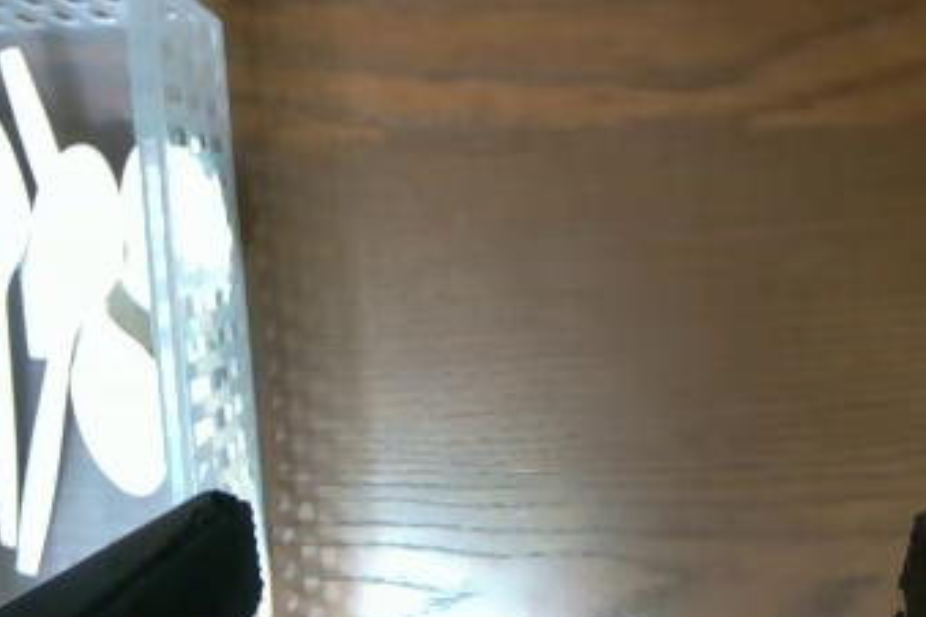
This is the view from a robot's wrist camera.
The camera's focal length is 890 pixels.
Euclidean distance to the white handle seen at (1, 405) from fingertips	323 mm
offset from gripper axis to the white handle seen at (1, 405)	218 mm left, then 122 mm down
